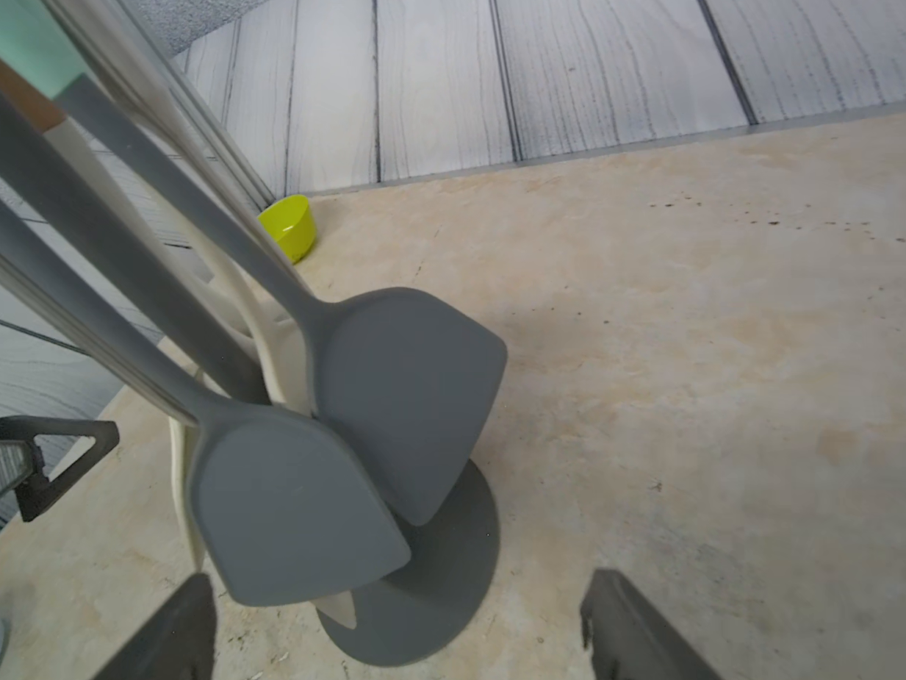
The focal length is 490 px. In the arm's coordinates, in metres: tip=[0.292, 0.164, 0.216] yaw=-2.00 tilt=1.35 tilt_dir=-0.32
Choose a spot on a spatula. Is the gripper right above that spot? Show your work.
Spatula: pixel (300, 531)
Spot straight below the gripper: below the picture
Offset right in the picture: about -0.093 m
Offset up in the picture: about 0.064 m
Picture right, in the arm's axes = (cos(yaw), sin(yaw)) = (cos(-2.00), sin(-2.00)) = (-0.416, -0.909)
Picture up, in the arm's axes = (-sin(yaw), cos(yaw)) = (0.909, -0.416)
Move = offset right * picture right + offset up * picture up = -0.093 * (-0.416, -0.909) + 0.064 * (0.909, -0.416) = (0.097, 0.058) m
Goal = tip + move = (0.292, 0.164) + (0.097, 0.058) = (0.389, 0.222) m
Distance to move = sqrt(0.097^2 + 0.058^2) = 0.113 m
Lined up (within 0.02 m)? 0.113 >= 0.02, so no
